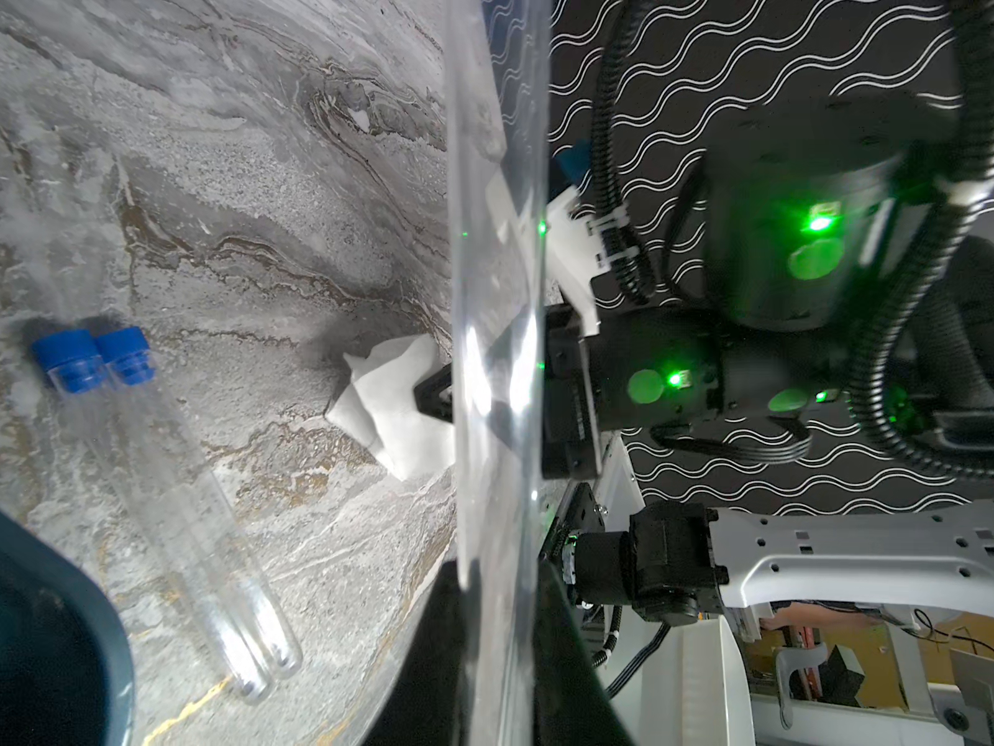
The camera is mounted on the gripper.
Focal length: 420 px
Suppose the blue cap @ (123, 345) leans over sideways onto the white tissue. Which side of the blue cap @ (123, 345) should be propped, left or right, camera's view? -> Right.
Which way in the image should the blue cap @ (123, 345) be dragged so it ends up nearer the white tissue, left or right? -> Right.
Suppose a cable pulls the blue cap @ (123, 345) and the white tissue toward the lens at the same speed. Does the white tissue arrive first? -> No.
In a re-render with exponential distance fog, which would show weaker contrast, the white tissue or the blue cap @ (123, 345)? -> The white tissue.
